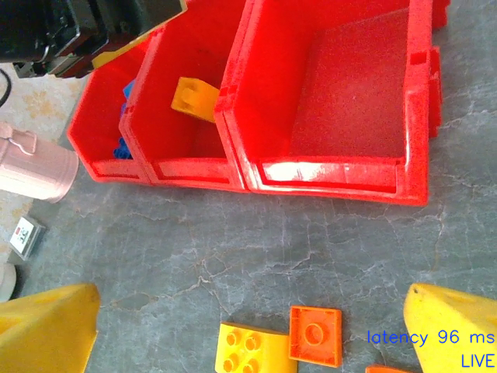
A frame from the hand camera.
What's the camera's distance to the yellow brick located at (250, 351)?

~19.8 centimetres

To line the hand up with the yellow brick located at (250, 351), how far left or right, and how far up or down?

left by 0.1 centimetres and down by 11.3 centimetres

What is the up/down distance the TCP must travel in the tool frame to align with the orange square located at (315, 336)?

down by 9.9 centimetres

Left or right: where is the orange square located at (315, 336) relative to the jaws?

right

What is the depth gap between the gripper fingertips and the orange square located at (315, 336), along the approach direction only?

~6.3 centimetres

